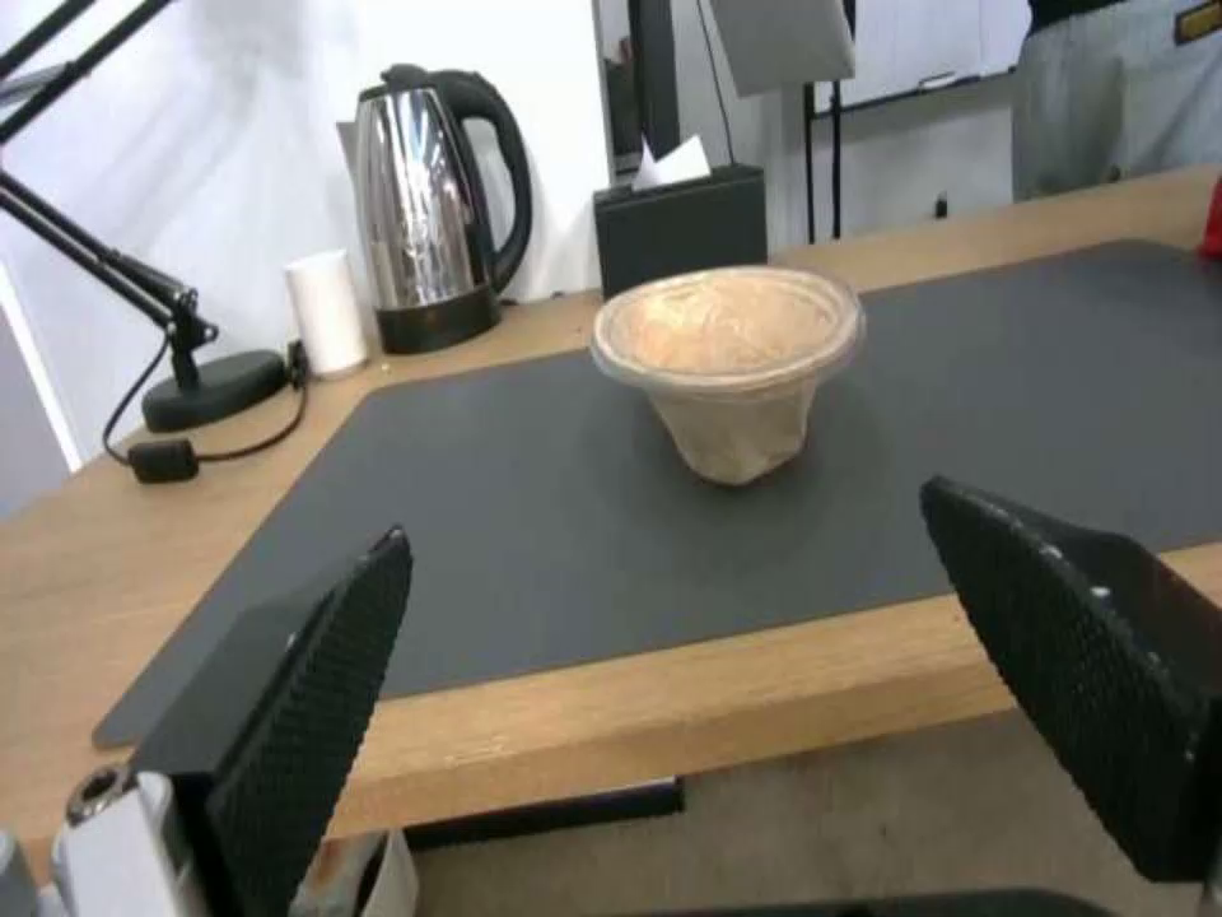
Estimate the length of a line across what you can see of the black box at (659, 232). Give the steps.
Actual span ≈ 19.6 cm
Edges: (598, 245), (764, 212)
Apparent span = √((764 - 598)² + (245 - 212)²) = 169 px
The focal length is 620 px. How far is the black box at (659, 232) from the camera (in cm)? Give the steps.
Depth = focal length · actual span / apparent span = 620 · 19.6 / 169 = 71.9 cm
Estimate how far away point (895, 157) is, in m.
2.781
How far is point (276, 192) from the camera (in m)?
0.808
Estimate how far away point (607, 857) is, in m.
1.076
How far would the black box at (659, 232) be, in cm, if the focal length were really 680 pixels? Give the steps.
Depth = focal length · actual span / apparent span = 680 · 19.6 / 169 = 78.9 cm
